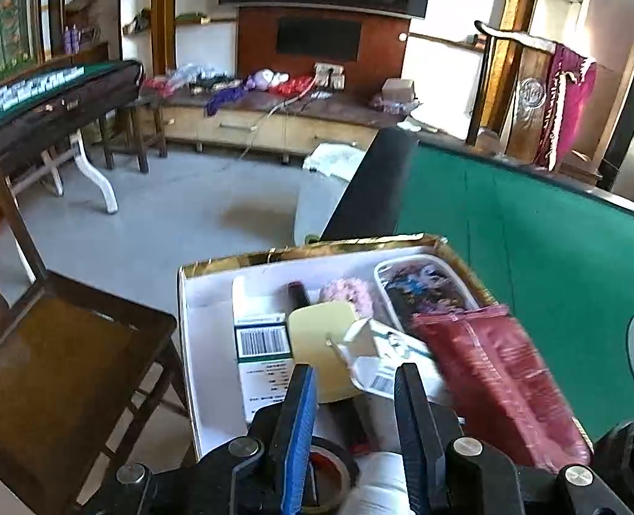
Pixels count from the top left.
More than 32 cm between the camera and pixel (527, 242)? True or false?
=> true
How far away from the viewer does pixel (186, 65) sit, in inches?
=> 87.9 in
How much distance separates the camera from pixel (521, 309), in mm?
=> 319 mm
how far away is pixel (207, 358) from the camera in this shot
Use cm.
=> 21.6 cm
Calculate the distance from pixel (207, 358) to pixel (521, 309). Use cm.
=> 28.2 cm
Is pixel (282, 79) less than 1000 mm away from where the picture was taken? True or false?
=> false
